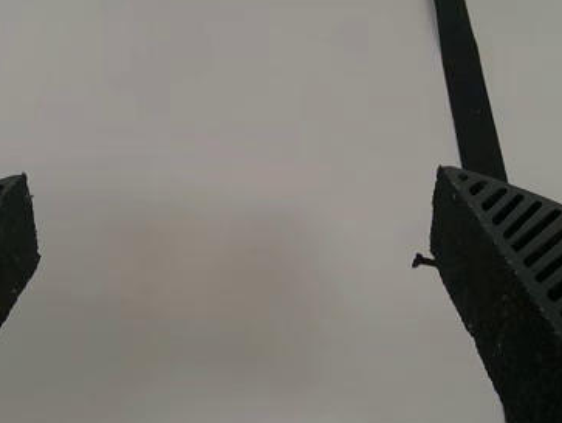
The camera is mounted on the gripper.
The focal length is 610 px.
Roughly how much farther back than the spot at pixel [313, 298] is the spot at pixel [270, 45]?
1: 3.3 centimetres
2: 10.6 centimetres
3: 1.9 centimetres
4: 6.0 centimetres
2: 10.6 centimetres
Roughly how much farther back than the spot at pixel [370, 147] is the spot at pixel [229, 28]?
1: 50.7 centimetres
2: 12.3 centimetres
3: 25.0 centimetres
4: 6.1 centimetres
4: 6.1 centimetres
Roughly how much farther back than the spot at pixel [112, 364] is the spot at pixel [192, 115]?
1: 37.8 centimetres
2: 9.1 centimetres
3: 14.6 centimetres
4: 23.5 centimetres
2: 9.1 centimetres
Depth to the spot at pixel [3, 13], please.
1: 62.3 centimetres
2: 42.7 centimetres
2: 42.7 centimetres
